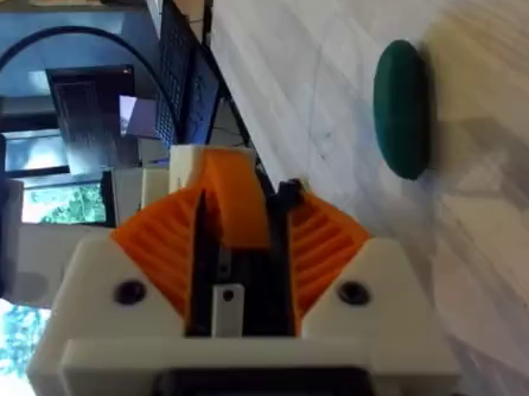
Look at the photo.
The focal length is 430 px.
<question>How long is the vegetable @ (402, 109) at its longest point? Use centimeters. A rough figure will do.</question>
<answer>Approx. 9 cm</answer>
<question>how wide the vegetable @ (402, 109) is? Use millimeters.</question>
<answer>Approx. 38 mm</answer>
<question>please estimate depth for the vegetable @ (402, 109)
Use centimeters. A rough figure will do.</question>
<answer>Approx. 27 cm</answer>
